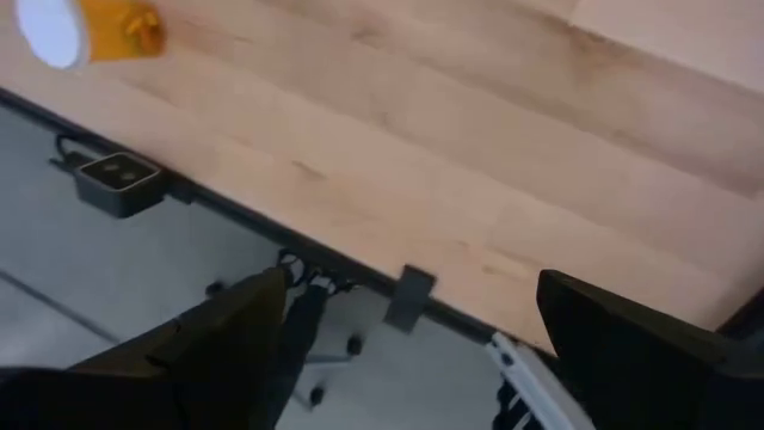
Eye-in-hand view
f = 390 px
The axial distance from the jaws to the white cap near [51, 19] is 14.9 cm.
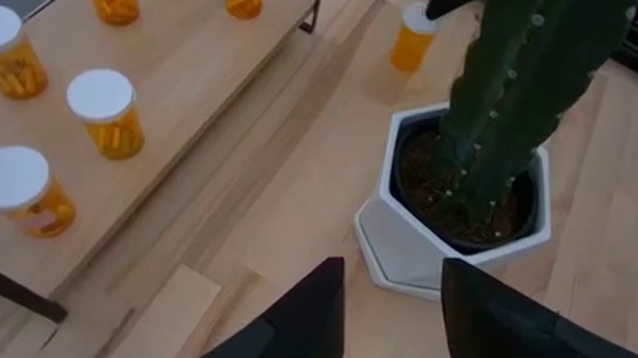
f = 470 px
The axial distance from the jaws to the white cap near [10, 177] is 19.3 cm.
